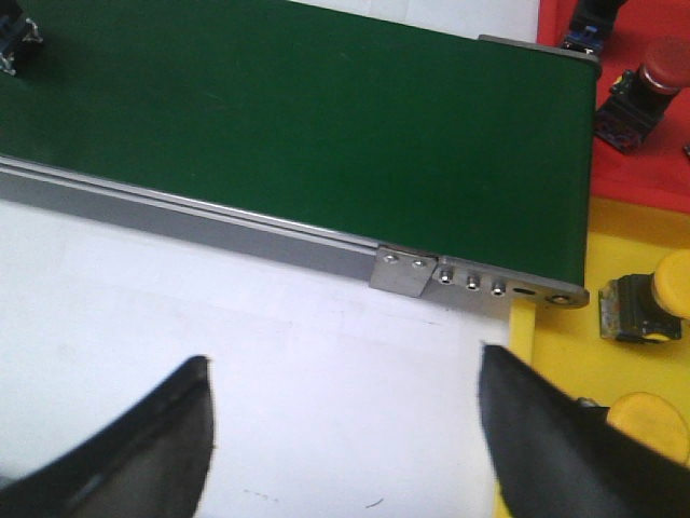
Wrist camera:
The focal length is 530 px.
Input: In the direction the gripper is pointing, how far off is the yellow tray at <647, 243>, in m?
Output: 0.243 m or so.
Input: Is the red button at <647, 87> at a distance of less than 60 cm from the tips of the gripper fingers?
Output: Yep.
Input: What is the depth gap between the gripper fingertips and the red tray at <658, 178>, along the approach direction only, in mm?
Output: 276 mm along the approach axis.
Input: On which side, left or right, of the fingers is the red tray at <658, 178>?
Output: Right.
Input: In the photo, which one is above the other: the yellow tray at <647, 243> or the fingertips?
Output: In the photo, the yellow tray at <647, 243> is above the fingertips.
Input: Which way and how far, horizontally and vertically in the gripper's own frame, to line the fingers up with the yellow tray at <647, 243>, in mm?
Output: It's 202 mm to the right and 54 mm down in the gripper's frame.
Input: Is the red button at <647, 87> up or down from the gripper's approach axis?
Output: In the gripper frame, pointing straight at the red button at <647, 87> requires the gripper to move up.
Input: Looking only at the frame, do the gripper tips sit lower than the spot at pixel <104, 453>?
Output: Nope.
